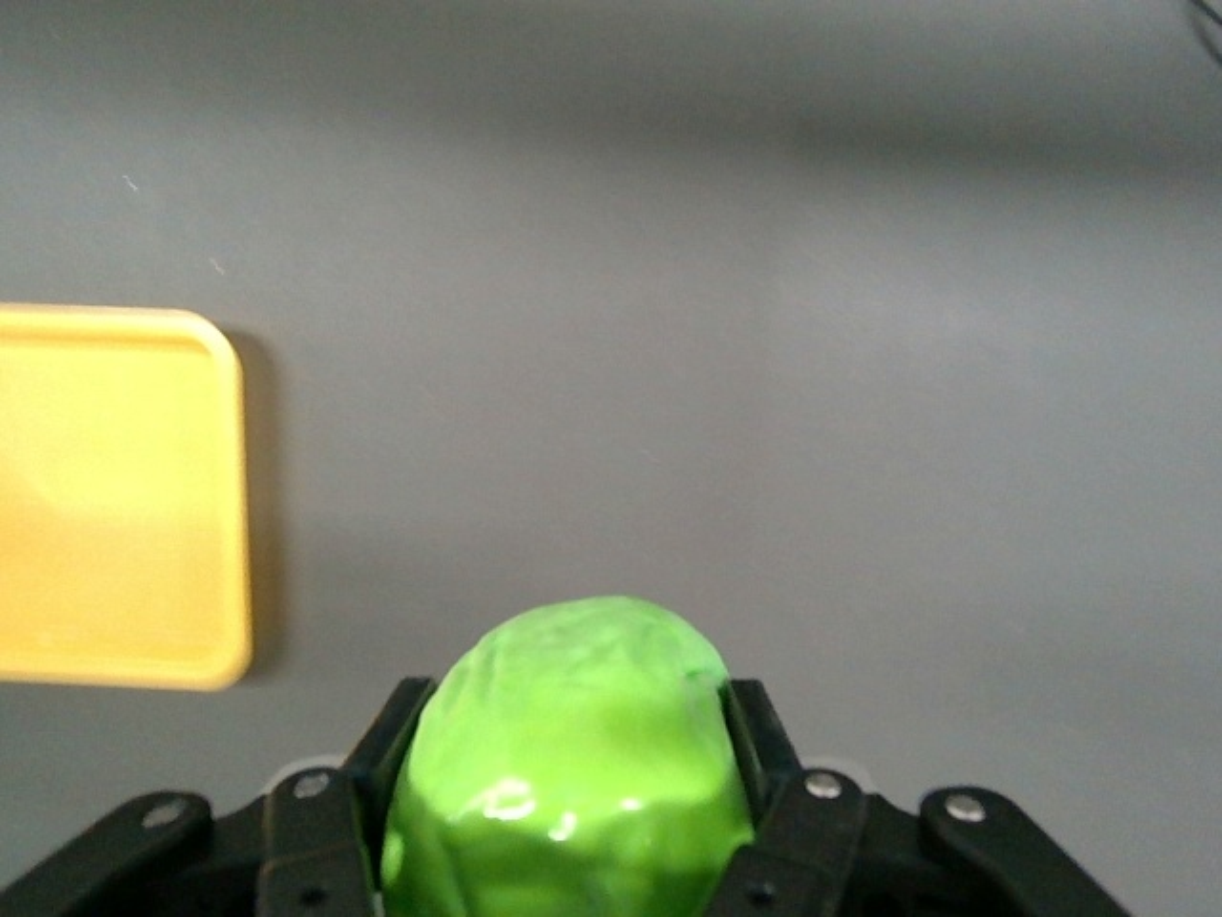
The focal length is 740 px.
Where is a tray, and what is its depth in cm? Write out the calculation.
Position in the image: (115, 497)
Edges: (126, 310), (126, 684)
Span in pixels = 684 - 310 = 374 px
Actual span ≈ 27.6 cm
Distance = focal length * actual span / span in pixels = 740 * 27.6 / 374 = 54.6 cm
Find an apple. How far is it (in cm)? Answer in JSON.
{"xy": [569, 765], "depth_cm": 11.6}
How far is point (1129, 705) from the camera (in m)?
0.538
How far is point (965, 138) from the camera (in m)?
0.490
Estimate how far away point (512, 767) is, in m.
0.115
